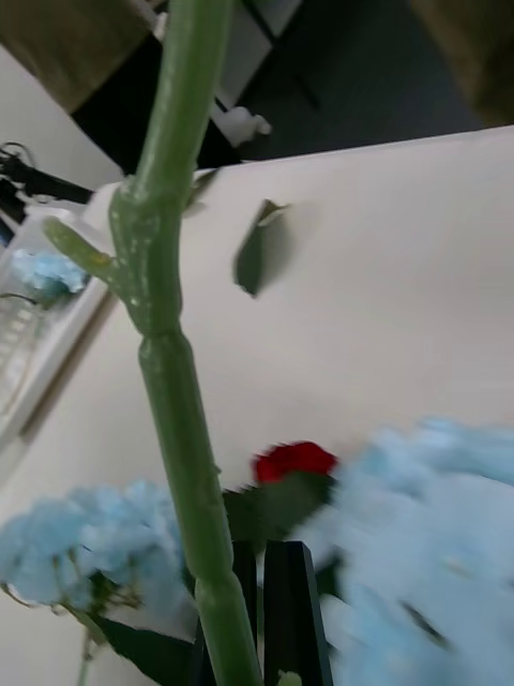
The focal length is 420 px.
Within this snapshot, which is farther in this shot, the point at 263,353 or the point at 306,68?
the point at 306,68

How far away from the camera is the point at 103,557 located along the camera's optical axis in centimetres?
27.1

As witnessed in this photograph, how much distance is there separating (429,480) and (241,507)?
9.2cm

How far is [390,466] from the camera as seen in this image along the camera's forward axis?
0.183 metres

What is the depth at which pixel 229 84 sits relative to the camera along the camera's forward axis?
2408 millimetres

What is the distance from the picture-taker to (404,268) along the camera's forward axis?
318mm

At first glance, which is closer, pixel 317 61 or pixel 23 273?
pixel 23 273

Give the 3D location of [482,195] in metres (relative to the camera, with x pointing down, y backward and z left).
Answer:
(-0.108, -0.302, -0.167)

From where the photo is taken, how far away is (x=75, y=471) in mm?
492

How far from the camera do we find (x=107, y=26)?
1.152 metres

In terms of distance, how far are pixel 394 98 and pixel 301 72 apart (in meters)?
0.806

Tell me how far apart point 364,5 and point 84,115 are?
1.631 m

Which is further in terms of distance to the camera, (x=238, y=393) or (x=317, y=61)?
(x=317, y=61)

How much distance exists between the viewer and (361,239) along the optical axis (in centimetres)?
36.0

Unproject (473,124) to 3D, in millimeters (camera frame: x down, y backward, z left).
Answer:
(-685, -1298, -693)

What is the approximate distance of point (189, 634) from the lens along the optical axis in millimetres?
292

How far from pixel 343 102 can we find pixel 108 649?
2.036 m
